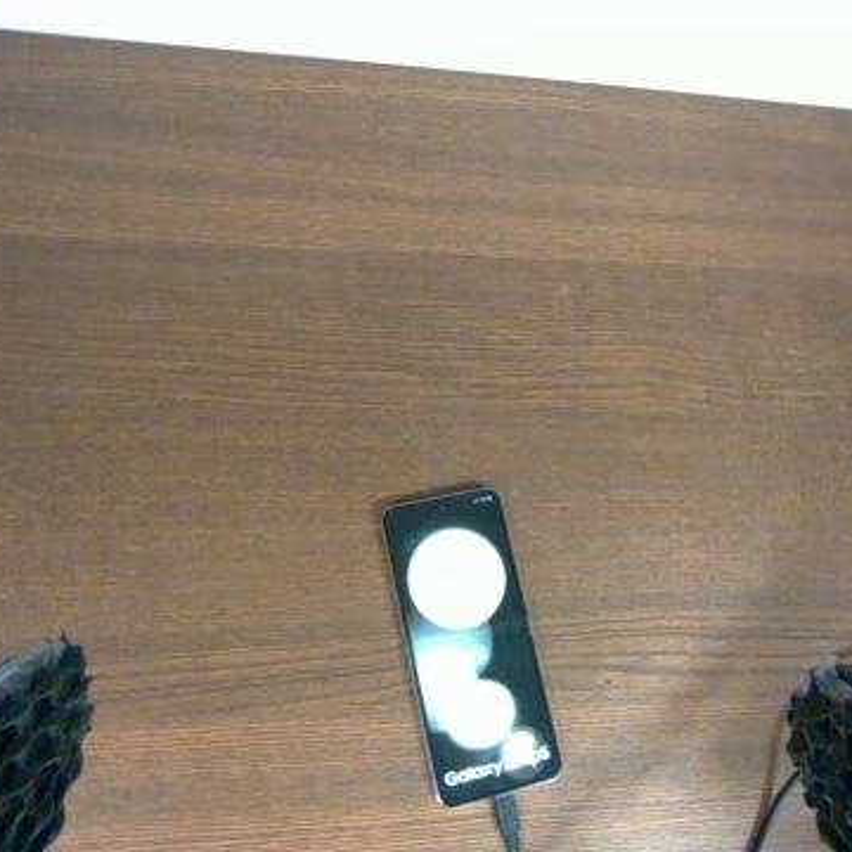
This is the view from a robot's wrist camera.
<question>Is the phone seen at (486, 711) leftward or rightward of the gripper?</question>
<answer>right</answer>
<question>Give me the range from the camera to the phone. Answer in millimeters. Digits only.</question>
<answer>425</answer>
